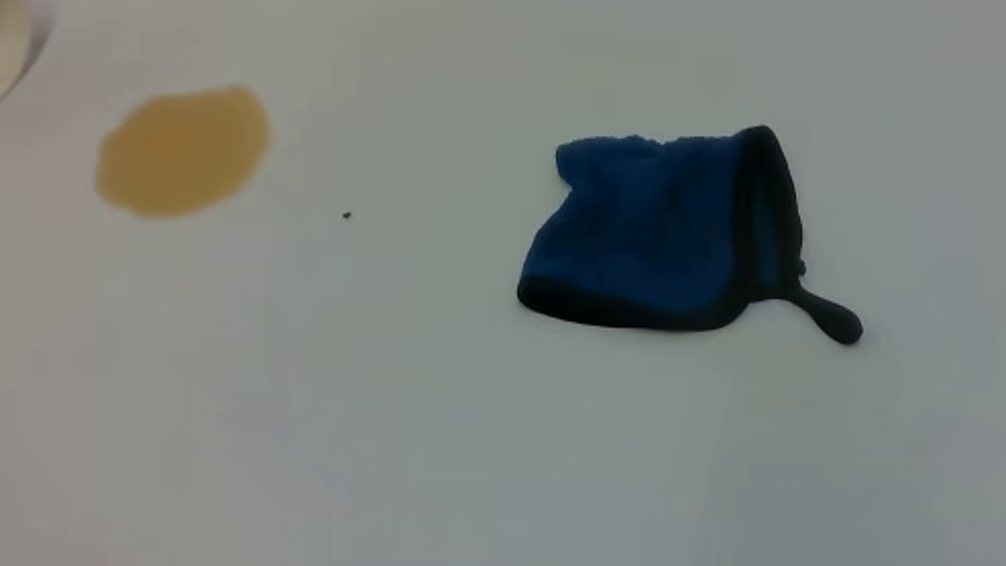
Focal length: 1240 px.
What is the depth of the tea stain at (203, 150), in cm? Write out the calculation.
Physical size ~ 8.2 cm
Edge pixels: (98, 166), (267, 142)
Size in pixels = sqrt((267 - 98)**2 + (166 - 142)**2) = 171 px
Depth = focal length * physical size / size in pixels = 1240 * 8.2 / 171 = 59.5 cm
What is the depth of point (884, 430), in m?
0.528
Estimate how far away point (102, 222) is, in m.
0.592
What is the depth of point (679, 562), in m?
0.497
